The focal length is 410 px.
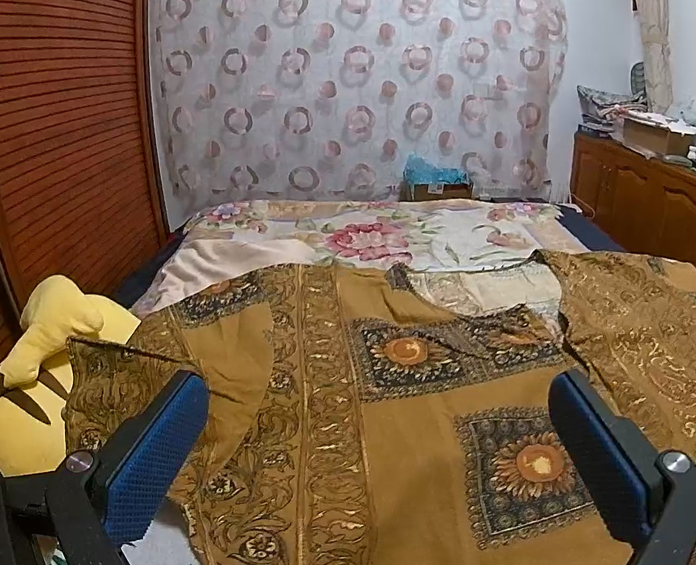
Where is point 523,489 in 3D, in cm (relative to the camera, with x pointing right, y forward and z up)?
(10.5, 21.1, -12.8)

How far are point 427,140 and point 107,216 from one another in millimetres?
1654

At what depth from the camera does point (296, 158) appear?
2.092 meters

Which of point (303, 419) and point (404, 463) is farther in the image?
point (303, 419)

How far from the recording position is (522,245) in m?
1.193

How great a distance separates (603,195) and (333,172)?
1.466 metres

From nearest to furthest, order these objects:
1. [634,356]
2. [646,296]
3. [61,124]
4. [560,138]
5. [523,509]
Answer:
1. [523,509]
2. [634,356]
3. [646,296]
4. [61,124]
5. [560,138]

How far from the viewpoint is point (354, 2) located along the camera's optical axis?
1.720 meters

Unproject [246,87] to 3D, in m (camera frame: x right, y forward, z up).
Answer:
(-0.536, 1.905, 0.994)

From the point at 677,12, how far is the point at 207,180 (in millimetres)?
2784

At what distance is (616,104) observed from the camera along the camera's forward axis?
1.618 meters

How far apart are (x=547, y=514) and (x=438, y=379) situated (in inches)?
5.47

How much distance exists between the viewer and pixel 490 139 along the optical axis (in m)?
2.042

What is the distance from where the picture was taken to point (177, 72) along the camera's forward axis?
183.7 centimetres

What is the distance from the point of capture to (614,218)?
1.759m

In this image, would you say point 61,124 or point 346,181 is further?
point 346,181

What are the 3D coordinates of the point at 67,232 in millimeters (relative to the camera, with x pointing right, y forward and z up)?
(-635, 762, 104)

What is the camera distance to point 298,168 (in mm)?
2116

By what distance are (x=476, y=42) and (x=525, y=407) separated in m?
2.109

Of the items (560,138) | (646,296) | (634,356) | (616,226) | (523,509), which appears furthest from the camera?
(560,138)

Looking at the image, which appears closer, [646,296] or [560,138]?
[646,296]

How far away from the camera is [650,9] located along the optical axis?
136.0 cm

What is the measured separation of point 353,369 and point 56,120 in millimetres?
847
